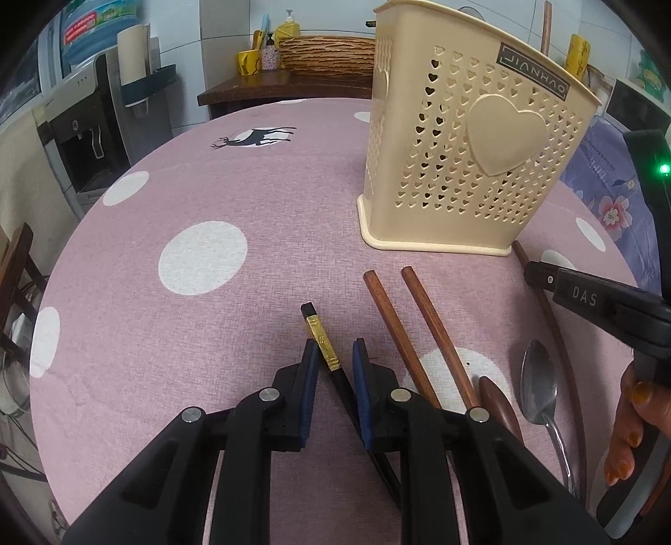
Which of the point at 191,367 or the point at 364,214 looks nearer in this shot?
the point at 191,367

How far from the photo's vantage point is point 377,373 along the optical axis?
91 millimetres

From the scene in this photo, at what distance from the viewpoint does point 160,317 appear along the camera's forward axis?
0.133 meters

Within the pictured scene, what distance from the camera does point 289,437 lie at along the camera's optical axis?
0.062 metres

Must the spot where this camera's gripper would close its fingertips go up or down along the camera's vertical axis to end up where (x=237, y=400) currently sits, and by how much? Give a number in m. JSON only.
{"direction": "down", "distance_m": 0.024}

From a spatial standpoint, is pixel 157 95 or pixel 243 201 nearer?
pixel 243 201

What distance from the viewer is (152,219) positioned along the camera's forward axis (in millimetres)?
184

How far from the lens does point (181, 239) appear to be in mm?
171

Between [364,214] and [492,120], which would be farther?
[364,214]

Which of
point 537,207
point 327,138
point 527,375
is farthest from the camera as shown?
point 327,138

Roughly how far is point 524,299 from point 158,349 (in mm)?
251

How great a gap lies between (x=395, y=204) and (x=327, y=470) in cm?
14.8

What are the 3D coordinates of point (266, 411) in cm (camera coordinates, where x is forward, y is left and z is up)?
(6.9, 2.1, -4.0)

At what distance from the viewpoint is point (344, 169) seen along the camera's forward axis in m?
0.237

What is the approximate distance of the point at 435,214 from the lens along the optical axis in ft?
0.501

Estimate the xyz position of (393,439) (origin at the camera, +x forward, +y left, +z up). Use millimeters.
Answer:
(63, -16, -46)

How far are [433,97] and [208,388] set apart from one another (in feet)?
0.585

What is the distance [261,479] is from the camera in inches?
1.72

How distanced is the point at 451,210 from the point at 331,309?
98 millimetres

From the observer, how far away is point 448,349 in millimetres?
129

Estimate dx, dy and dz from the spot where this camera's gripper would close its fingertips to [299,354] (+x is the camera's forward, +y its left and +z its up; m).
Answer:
(-0.002, 0.019, -0.003)

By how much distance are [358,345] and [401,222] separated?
88 millimetres

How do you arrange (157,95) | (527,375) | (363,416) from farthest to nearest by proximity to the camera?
(157,95)
(527,375)
(363,416)

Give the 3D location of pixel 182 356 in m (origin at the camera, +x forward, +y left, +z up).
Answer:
(0.120, 0.085, -0.042)

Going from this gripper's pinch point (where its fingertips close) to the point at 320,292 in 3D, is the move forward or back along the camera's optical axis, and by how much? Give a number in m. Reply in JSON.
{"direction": "forward", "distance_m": 0.021}

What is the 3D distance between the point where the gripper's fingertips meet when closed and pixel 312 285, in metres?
0.042

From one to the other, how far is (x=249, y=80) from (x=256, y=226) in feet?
2.415
